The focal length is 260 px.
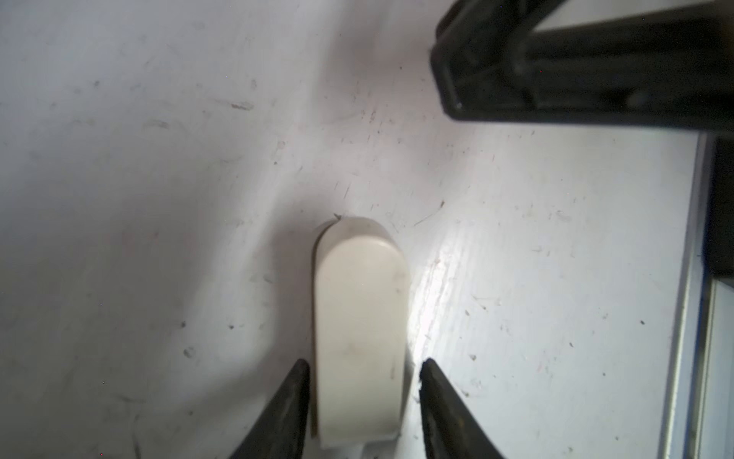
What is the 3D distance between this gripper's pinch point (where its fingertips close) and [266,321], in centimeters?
4.0

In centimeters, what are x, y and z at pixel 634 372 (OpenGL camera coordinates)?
(12.7, -6.6, -12.1)

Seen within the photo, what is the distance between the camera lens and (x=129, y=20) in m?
0.10

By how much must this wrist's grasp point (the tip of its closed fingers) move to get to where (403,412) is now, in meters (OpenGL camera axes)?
(0.016, -0.019, -0.008)

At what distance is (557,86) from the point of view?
0.162 feet

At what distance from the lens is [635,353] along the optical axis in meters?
0.12

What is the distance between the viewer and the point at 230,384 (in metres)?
0.09

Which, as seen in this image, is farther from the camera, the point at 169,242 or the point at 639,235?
the point at 639,235

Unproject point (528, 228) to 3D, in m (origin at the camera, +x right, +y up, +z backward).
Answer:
(0.077, -0.002, -0.121)

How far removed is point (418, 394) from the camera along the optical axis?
10.4 cm

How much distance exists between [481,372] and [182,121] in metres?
0.16

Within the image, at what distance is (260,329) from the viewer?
97 mm

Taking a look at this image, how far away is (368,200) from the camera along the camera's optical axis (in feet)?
0.36

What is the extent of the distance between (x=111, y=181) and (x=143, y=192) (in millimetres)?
12

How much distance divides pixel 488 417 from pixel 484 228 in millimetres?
74

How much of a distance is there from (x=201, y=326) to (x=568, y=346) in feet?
0.51

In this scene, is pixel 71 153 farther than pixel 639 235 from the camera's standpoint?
No

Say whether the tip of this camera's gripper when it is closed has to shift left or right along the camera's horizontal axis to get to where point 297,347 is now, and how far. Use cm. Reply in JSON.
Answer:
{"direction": "left", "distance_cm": 2.5}

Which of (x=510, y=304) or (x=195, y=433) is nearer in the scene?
(x=195, y=433)

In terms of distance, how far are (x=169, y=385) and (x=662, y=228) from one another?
9.23 inches

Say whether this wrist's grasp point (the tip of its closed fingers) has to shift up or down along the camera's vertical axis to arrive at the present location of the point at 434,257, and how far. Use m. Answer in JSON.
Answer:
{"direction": "up", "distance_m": 0.037}

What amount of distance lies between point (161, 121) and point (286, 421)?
110 millimetres

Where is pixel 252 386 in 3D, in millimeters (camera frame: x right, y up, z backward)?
(-41, -56, -95)

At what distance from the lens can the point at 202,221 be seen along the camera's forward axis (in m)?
0.10

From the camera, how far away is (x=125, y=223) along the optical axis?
9.5 centimetres
